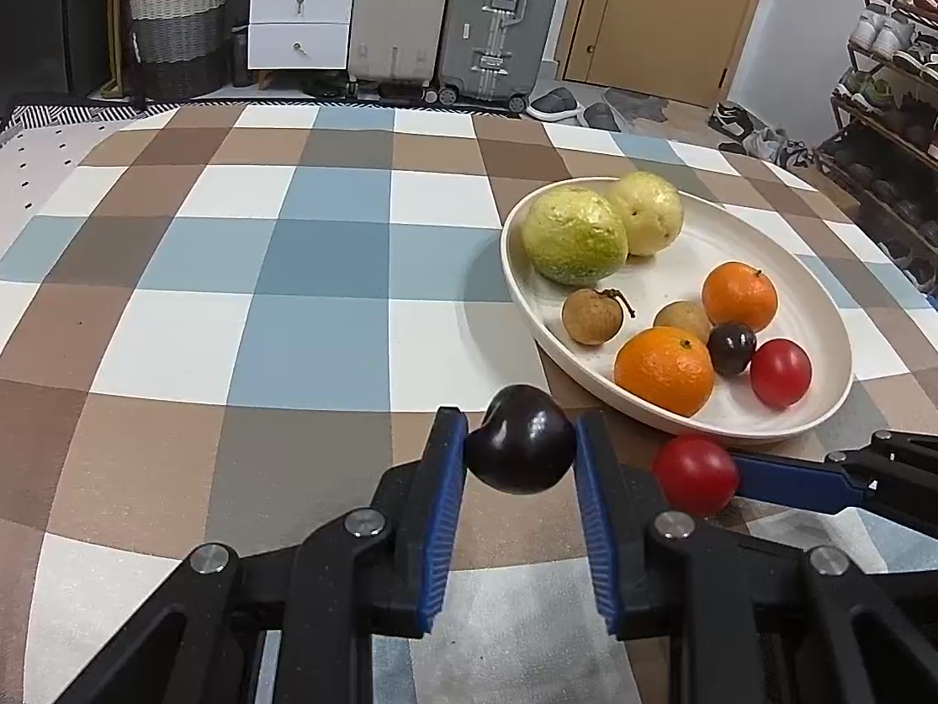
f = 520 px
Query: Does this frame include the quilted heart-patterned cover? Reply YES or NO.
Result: NO
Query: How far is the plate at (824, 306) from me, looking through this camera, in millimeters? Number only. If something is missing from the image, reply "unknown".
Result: 285
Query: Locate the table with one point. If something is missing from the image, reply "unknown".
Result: (215, 302)
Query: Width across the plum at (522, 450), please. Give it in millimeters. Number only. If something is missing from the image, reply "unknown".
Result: 23
